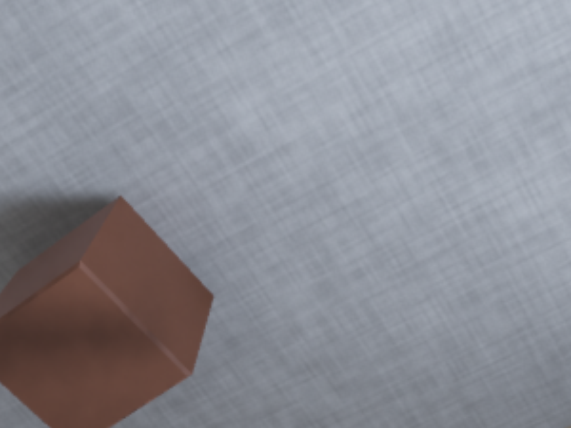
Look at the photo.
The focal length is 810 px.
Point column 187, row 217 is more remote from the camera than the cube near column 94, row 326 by 24 mm.
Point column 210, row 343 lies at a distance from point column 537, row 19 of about 101 mm.
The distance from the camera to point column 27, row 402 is 160 mm.
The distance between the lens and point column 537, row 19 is 153 mm.
